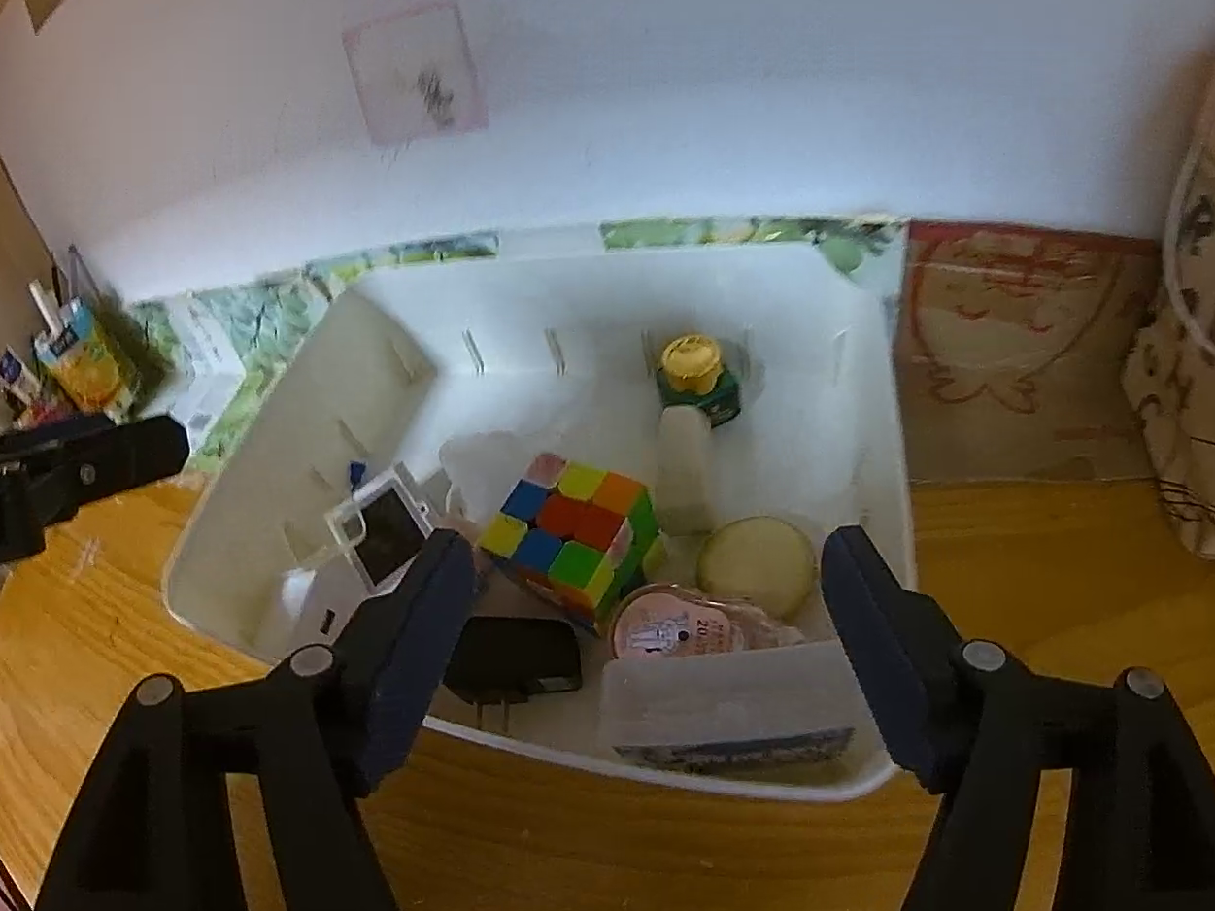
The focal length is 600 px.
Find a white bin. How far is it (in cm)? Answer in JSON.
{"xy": [535, 348], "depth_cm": 37.4}
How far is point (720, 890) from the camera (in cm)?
16.9
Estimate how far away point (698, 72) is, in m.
0.241
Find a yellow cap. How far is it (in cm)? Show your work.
Pixel: (691, 361)
Opposite edges: (663, 358), (722, 368)
Size in pixels = sqrt((722 - 663)^2 + (368 - 358)^2) = 60 px
True size ≈ 3.2 cm
Depth = focal length * true size / size in pixels = 600 * 3.2 / 60 = 32.0 cm
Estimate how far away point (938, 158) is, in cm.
24.7
